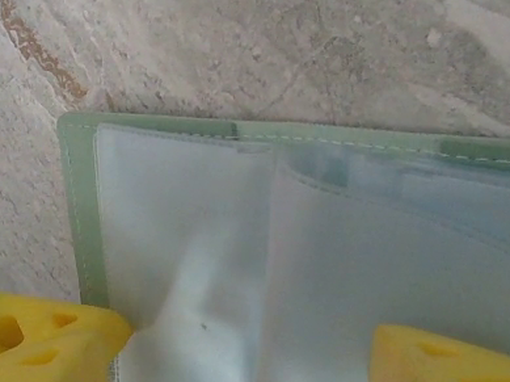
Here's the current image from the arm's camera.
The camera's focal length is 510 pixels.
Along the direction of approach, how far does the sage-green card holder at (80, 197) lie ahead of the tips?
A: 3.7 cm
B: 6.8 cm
B
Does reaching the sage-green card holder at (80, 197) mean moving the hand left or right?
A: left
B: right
A
